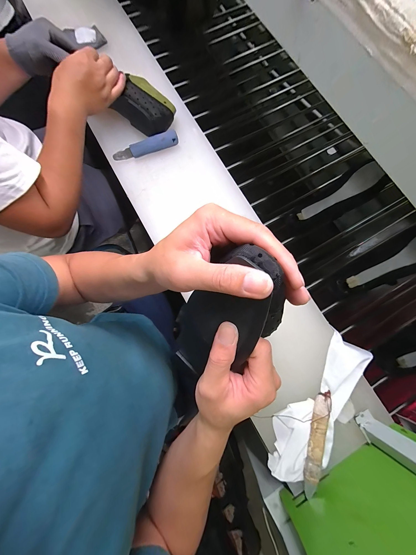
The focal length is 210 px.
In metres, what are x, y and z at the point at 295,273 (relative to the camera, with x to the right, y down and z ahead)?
(0.068, -0.003, 0.165)

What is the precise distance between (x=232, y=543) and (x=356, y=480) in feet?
1.370

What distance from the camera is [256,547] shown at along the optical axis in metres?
0.567

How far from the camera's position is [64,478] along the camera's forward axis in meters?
0.172

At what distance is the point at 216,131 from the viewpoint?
1.990 ft

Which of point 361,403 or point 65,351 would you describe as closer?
point 65,351

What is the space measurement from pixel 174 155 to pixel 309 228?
1.267ft

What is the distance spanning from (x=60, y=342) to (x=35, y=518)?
144mm

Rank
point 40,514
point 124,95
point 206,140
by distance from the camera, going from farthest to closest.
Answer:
point 206,140 > point 124,95 > point 40,514

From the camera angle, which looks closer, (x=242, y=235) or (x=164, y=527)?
(x=242, y=235)

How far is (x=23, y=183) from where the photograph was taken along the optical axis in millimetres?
334

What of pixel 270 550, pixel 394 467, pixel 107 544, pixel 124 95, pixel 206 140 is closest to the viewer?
pixel 107 544

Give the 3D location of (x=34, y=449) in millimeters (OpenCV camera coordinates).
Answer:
(-135, 134, 164)

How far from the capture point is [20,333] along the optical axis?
21.5cm

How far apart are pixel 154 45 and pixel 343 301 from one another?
96.4cm

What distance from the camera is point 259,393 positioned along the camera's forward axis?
20.1 centimetres

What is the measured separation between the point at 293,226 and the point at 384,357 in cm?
35.2

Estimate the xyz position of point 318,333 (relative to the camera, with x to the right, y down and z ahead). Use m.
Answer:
(0.231, 0.118, 0.441)

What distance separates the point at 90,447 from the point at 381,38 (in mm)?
469

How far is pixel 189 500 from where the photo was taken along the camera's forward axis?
0.270 m

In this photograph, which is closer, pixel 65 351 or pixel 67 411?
pixel 67 411

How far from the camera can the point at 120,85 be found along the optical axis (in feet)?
1.464

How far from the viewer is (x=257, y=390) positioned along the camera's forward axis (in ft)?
0.662
